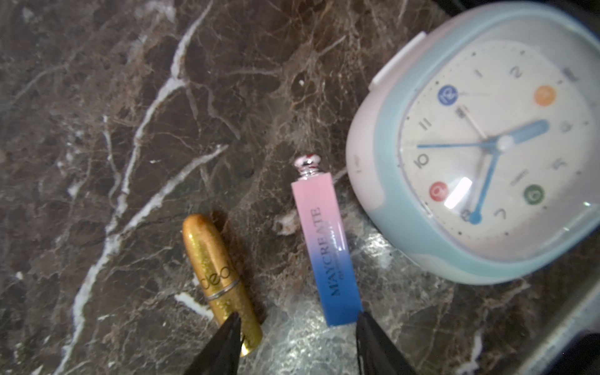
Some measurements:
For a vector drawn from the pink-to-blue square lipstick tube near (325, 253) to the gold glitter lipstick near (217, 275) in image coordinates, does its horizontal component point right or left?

left

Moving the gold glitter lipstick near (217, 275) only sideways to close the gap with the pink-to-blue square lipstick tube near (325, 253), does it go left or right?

right

